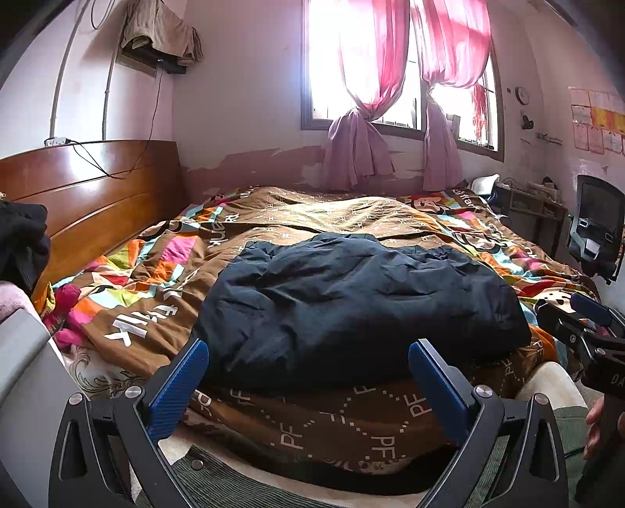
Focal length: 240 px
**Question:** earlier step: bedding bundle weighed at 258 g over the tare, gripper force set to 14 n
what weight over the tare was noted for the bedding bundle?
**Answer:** 258 g

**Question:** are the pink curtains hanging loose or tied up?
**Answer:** they're tied up in knots partway down.

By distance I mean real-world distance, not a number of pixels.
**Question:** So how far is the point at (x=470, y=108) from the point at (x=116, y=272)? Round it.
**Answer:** Approximately 2.42 m.

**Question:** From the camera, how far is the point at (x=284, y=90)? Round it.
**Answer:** Approximately 1.25 m.

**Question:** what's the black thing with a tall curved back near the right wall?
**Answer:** it's an office chair.

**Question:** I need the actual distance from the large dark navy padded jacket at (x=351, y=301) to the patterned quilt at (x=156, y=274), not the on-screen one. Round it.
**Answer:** Approximately 0.58 m.

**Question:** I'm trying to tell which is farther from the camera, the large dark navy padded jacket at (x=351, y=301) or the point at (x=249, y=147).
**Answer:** The point at (x=249, y=147).

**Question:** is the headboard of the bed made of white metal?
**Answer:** no, the headboard is brown and looks like polished wood.

